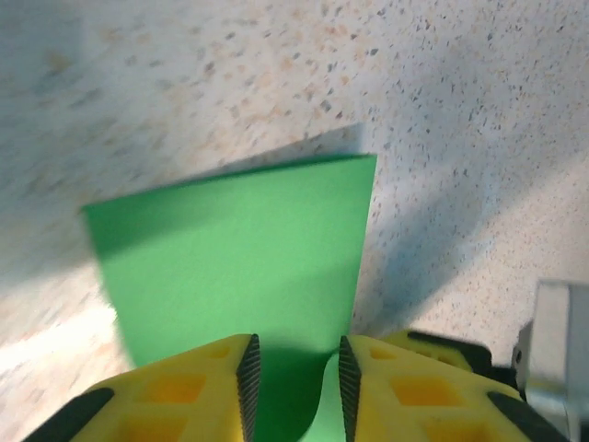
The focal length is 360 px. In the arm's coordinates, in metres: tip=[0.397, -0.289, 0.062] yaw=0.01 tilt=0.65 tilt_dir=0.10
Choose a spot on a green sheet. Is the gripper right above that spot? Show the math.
Green sheet: at (215, 258)
Where the gripper would land: (221, 275)
Offset right in the image: about -0.001 m
Offset up in the image: about 0.008 m
Image right, in the arm's axes = (cos(yaw), sin(yaw)) = (cos(0.01), sin(0.01)) = (1.000, 0.010)
Image up, in the arm's axes = (-sin(yaw), cos(yaw)) = (-0.010, 1.000)
Move = offset right * image right + offset up * image up = -0.001 * (1.000, 0.010) + 0.008 * (-0.010, 1.000) = (-0.001, 0.008) m
Target = tip + move = (0.397, -0.289) + (-0.001, 0.008) = (0.396, -0.281) m
Distance to move = sqrt((-0.001)^2 + 0.008^2) = 0.008 m
Lined up (within 0.02 m)? 0.008 < 0.02, so yes
